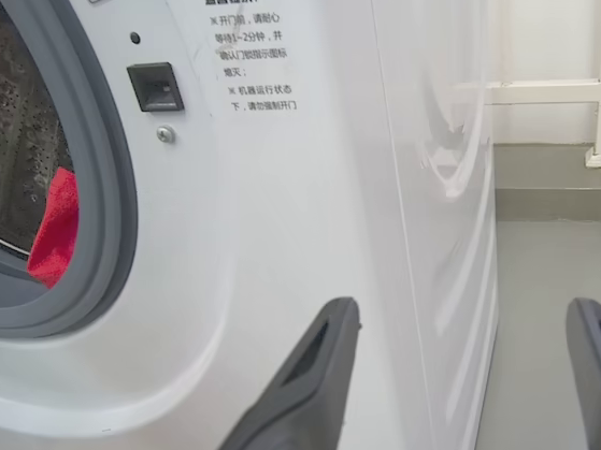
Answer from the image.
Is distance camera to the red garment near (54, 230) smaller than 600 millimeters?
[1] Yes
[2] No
1
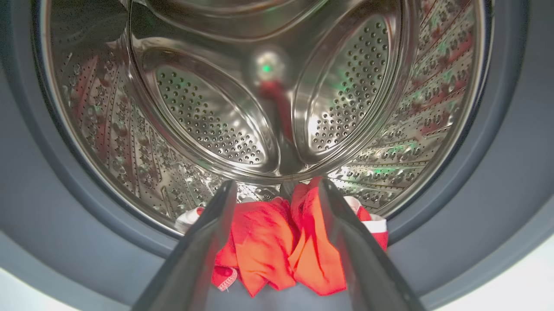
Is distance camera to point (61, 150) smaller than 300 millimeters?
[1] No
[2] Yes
2
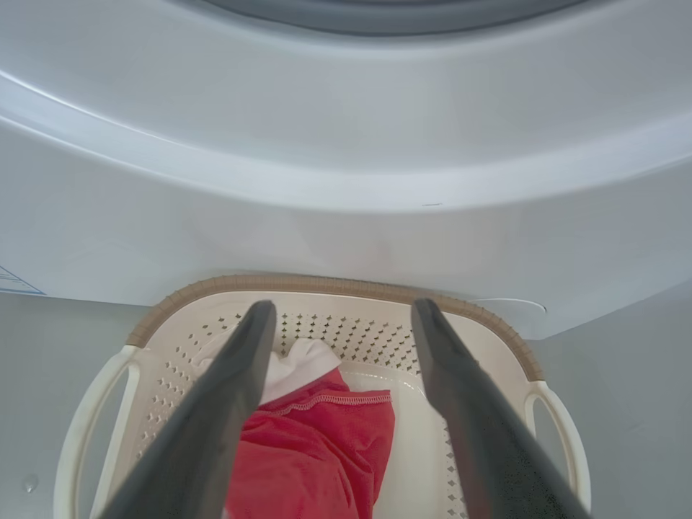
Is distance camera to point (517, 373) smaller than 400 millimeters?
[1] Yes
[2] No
1
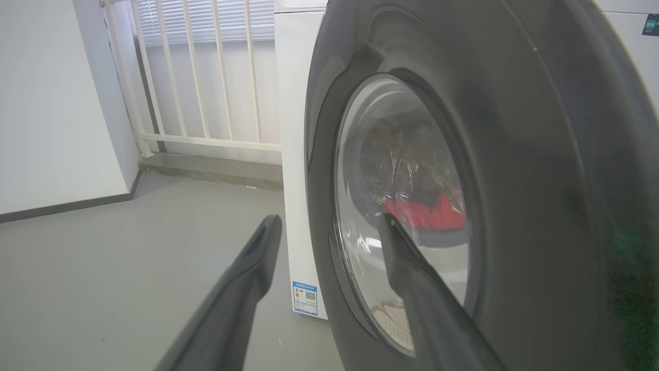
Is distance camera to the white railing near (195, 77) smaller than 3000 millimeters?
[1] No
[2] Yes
2
